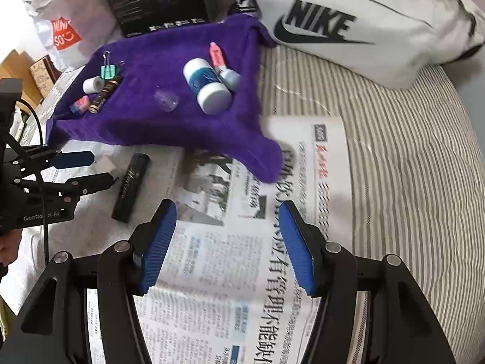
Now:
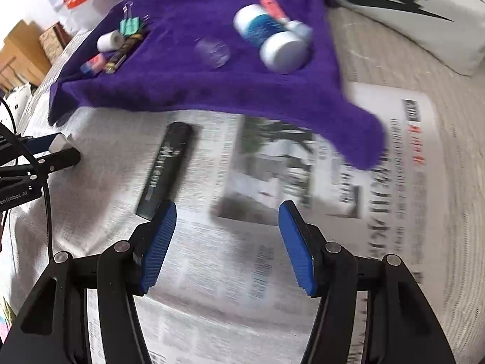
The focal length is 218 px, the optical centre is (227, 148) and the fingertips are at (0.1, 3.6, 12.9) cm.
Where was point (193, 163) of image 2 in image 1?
[149, 182]
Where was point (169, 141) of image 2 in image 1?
[132, 167]
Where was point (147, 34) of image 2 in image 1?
[122, 80]
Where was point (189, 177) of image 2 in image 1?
[147, 192]
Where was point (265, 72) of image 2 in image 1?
[202, 113]
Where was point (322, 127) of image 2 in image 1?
[237, 154]
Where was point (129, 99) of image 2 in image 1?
[108, 136]
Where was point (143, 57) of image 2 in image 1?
[118, 102]
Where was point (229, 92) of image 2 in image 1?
[175, 131]
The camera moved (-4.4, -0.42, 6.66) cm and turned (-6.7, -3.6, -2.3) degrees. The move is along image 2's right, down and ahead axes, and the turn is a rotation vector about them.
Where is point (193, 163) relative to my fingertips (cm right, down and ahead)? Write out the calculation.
Match in image 1: (149, 182)
Lens distortion: too large to triangulate
Depth by eye ≈ 16.3 cm
Right of the camera = (x − centre x) × depth / focal length = (193 − 227) × 16.3 / 218 = -2.5 cm
Down from the camera = (y − centre y) × depth / focal length = (163 − 148) × 16.3 / 218 = 1.1 cm
Offset = (right, down, depth) − fingertips = (-2.5, 1.1, 16.3) − (0.1, 3.6, 12.9) = (-2.6, -2.5, 3.4) cm
Between the fingers? no
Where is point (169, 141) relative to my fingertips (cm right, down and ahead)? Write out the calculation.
Match in image 1: (132, 167)
Lens distortion: too large to triangulate
Depth by eye ≈ 16.2 cm
Right of the camera ≈ -4.5 cm
Down from the camera ≈ -0.5 cm
Offset = (right, down, depth) − fingertips = (-4.5, -0.5, 16.2) − (0.1, 3.6, 12.9) = (-4.6, -4.1, 3.3) cm
Between the fingers? no
